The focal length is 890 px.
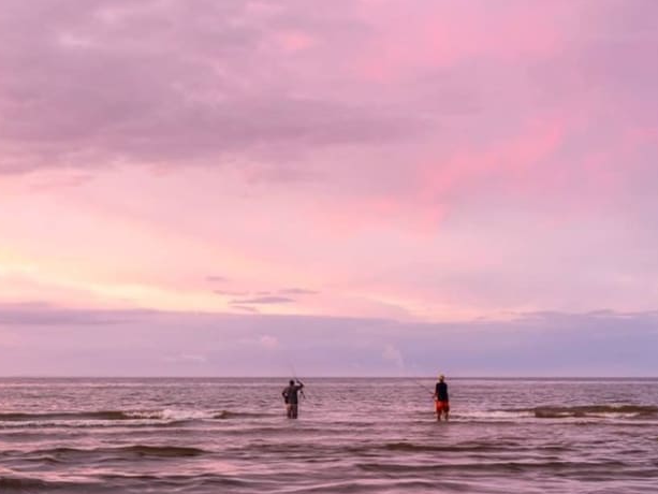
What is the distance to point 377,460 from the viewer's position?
27368 mm

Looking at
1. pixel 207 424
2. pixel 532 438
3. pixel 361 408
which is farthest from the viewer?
pixel 361 408

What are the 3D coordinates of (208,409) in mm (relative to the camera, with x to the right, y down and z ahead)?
(-8565, 11547, 63554)

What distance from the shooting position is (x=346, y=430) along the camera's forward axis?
41.8 m

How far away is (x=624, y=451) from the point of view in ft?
102

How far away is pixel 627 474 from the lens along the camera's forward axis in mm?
24243

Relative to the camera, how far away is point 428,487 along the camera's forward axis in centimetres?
2101

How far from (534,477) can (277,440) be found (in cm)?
1399

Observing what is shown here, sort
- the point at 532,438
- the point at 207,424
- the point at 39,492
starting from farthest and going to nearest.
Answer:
the point at 207,424 > the point at 532,438 > the point at 39,492

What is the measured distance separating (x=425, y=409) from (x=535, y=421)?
53.2ft

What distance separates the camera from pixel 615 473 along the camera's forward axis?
24.5 meters

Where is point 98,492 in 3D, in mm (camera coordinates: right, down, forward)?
(-5185, 5505, 20041)

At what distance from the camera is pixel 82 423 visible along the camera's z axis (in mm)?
46496

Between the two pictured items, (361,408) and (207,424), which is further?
(361,408)

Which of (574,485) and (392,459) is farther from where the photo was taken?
(392,459)

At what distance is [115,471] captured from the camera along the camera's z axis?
79.2 feet

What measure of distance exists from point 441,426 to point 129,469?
2200cm

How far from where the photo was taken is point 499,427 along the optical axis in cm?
4326

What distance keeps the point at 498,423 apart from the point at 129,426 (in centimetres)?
1882

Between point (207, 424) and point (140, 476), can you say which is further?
point (207, 424)

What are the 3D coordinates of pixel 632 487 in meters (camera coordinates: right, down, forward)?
(7.01, 5.55, 21.42)

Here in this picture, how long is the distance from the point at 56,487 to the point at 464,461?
1215 centimetres

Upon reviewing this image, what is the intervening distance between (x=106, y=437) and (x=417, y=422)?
1744cm
